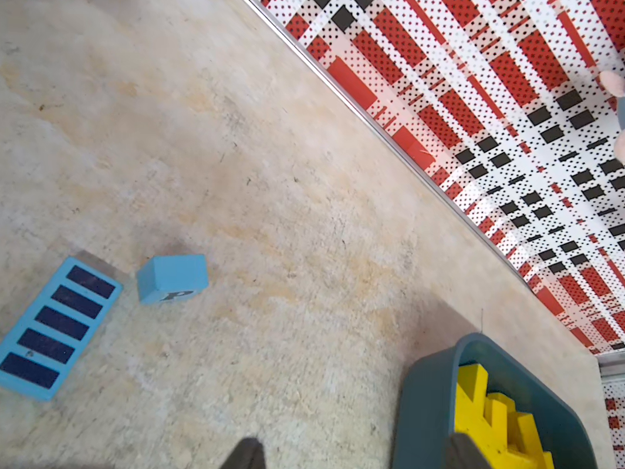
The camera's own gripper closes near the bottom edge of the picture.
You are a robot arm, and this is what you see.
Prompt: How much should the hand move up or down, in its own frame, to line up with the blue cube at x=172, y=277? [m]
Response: 0.030 m down

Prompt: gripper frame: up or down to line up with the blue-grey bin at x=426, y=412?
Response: down

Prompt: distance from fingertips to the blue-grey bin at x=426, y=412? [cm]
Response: roughly 22.3 cm

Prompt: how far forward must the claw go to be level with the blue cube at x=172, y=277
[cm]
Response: roughly 11.9 cm

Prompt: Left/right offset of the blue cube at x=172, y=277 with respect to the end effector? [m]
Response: 0.098 m left

